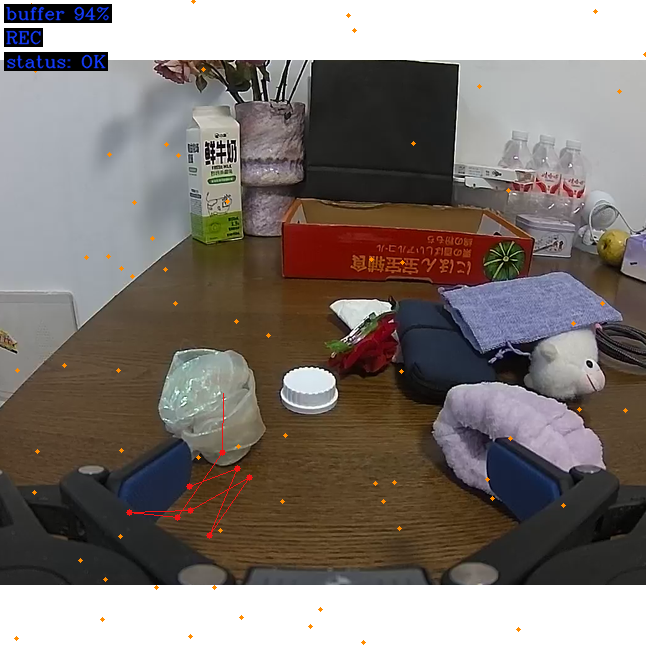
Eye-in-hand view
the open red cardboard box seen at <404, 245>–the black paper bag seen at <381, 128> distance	11.4 inches
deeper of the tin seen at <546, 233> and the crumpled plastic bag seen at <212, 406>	The tin
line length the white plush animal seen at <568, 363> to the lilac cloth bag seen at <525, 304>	2.9 inches
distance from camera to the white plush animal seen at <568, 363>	12.3 inches
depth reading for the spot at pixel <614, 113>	30.6 inches
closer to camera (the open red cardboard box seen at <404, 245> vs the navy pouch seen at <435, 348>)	The navy pouch
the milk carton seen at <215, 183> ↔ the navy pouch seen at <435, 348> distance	20.8 inches
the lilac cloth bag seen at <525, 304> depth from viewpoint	14.5 inches
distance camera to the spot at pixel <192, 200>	30.2 inches
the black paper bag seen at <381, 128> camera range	28.8 inches
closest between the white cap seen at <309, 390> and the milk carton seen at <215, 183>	The white cap
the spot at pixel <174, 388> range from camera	9.8 inches
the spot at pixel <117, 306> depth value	19.6 inches
